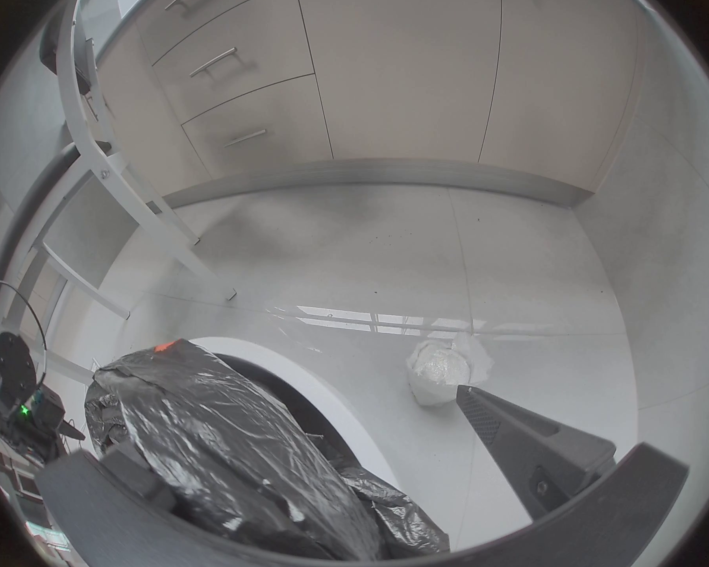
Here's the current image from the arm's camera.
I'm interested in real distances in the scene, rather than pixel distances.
How far is the spot at pixel (173, 319) to the spot at pixel (398, 449)? No need to be exact.
About 61 centimetres

The spot at pixel (263, 316) is how far from the camera? No need to be exact.
About 40 centimetres

From the camera, how far is the spot at pixel (403, 274)? No need to be exact.
About 42 centimetres

The spot at pixel (398, 449) — depth? No need to be exact.
About 25 centimetres

Where along the depth axis is the spot at pixel (173, 319), counting from the camera? No need to be exact.
About 43 centimetres

